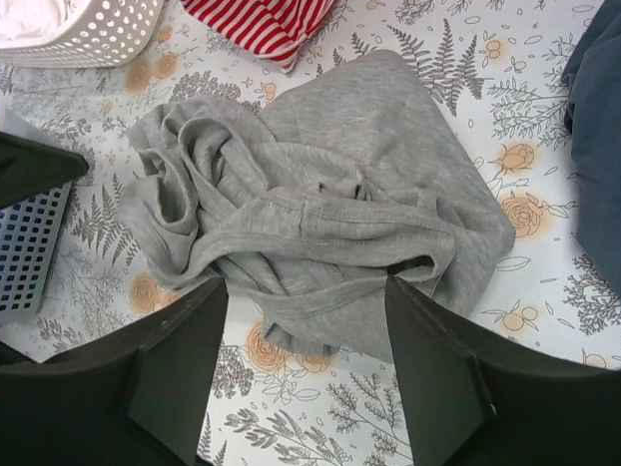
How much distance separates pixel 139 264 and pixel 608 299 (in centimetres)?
38.0

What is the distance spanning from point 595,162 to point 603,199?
0.068 ft

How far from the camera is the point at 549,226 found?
244mm

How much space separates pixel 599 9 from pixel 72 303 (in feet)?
1.72

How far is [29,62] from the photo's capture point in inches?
18.03

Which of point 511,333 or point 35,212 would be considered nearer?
point 511,333

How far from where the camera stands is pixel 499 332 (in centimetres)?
24.7

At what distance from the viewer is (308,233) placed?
0.22 metres

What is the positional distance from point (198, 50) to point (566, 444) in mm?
433

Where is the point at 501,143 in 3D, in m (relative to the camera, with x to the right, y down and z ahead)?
(0.128, -0.060, 0.263)

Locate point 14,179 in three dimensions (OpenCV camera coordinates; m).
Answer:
(-0.175, -0.032, 0.229)

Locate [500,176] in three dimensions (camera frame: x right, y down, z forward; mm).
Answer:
(126, -38, 260)

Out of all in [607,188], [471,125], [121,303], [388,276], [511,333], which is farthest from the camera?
[121,303]

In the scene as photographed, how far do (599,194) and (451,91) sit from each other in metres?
0.12

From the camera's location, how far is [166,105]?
1.247 ft

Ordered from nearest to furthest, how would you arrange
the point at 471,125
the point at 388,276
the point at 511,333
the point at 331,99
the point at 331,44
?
the point at 388,276
the point at 511,333
the point at 471,125
the point at 331,99
the point at 331,44

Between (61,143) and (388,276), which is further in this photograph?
(61,143)

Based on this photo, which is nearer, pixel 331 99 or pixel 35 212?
pixel 331 99

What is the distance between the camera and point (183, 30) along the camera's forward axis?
0.41 meters

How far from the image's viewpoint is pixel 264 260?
264mm

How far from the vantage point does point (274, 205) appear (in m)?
0.23

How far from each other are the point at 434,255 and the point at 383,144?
0.10 metres

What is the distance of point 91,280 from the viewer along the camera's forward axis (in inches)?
16.32
